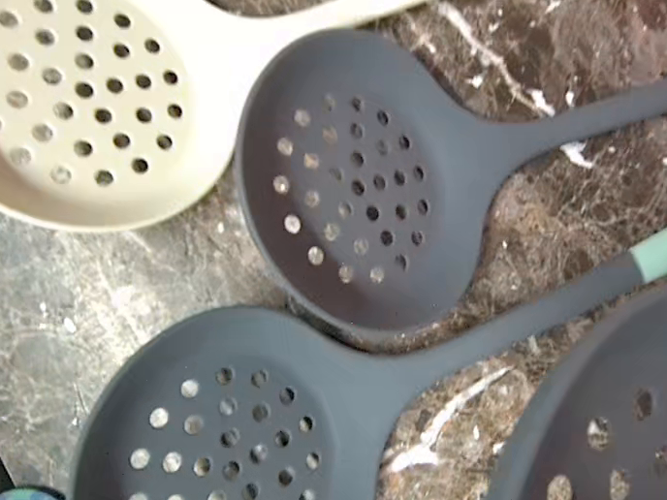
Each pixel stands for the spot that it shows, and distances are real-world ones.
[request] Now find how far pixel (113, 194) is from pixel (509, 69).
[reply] Just about 15.7cm.
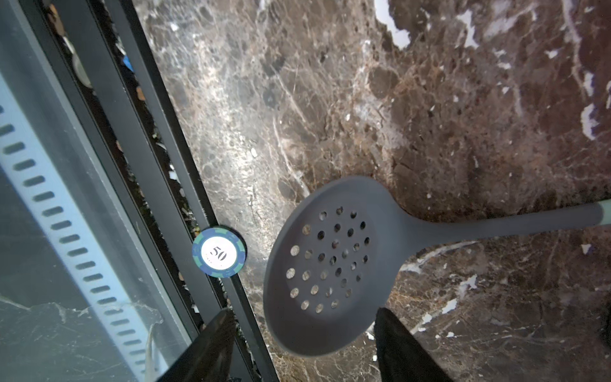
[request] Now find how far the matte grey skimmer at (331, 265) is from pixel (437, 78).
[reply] Just about 12.2cm.
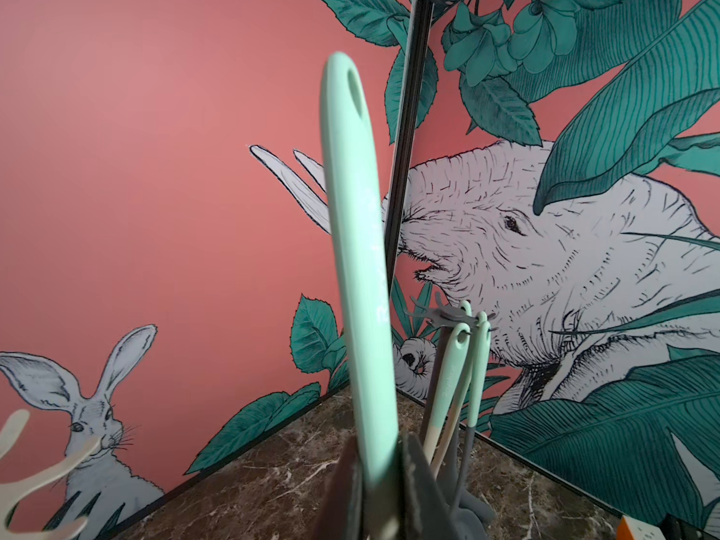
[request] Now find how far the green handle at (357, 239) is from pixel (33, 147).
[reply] Just about 48.0cm.
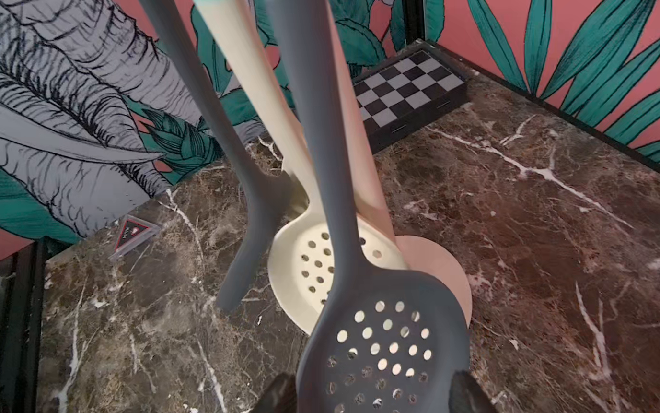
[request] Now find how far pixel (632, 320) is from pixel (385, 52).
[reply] Just about 57.0cm.
